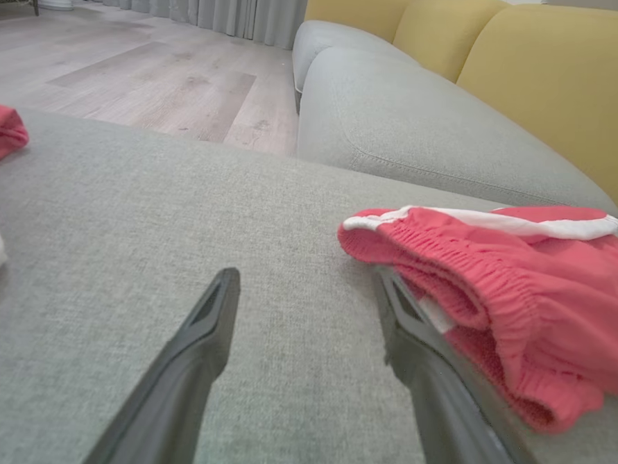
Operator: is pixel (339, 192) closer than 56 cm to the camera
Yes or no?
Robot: yes
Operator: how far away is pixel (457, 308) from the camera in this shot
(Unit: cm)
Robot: ~15 cm
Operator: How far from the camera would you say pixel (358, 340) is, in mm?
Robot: ~152 mm
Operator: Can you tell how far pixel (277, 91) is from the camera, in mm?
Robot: ~1961 mm
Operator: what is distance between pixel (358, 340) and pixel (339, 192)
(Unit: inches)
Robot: ~6 in
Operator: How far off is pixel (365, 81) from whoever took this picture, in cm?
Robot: ~82 cm
